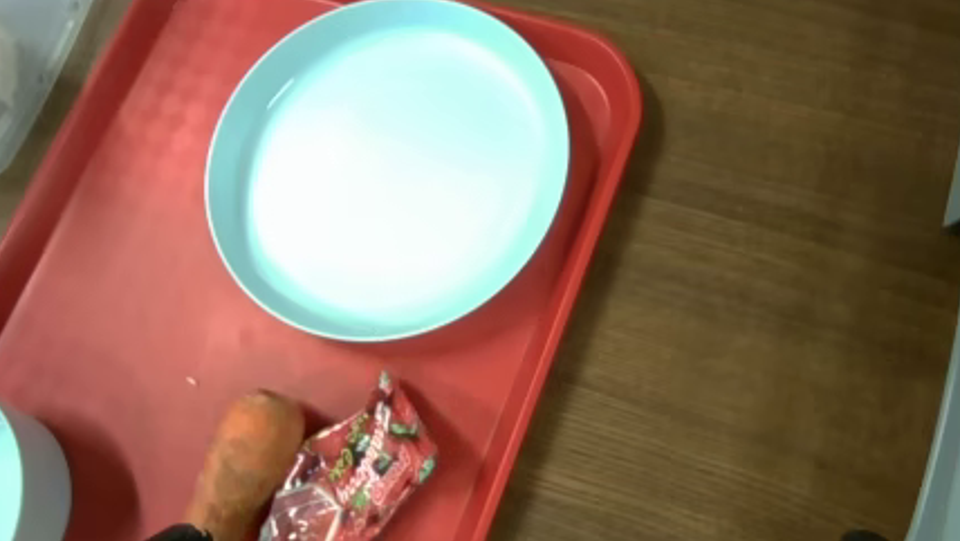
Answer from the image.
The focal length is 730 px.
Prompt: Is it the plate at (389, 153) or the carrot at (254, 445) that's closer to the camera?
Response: the carrot

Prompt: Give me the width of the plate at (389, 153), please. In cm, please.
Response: about 18.5 cm

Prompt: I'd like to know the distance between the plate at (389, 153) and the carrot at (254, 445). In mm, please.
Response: about 160 mm

